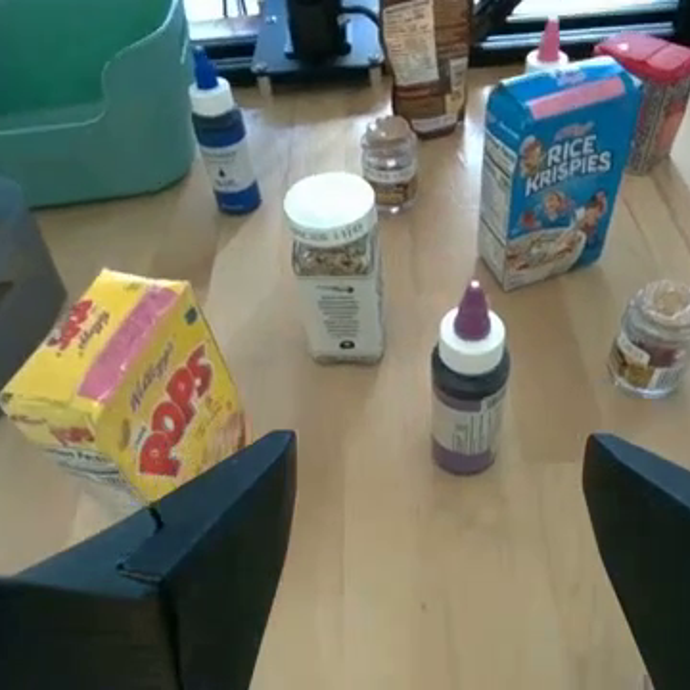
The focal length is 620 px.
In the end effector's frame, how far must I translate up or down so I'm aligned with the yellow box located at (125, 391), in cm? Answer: down by 3.7 centimetres
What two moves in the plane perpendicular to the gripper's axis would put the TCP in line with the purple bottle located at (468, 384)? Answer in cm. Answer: right by 2.7 centimetres, then down by 4.9 centimetres
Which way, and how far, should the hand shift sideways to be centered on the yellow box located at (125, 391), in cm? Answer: left by 10.6 centimetres
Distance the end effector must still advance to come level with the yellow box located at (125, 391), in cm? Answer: about 11.4 centimetres
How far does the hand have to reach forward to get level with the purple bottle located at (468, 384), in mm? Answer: about 151 millimetres
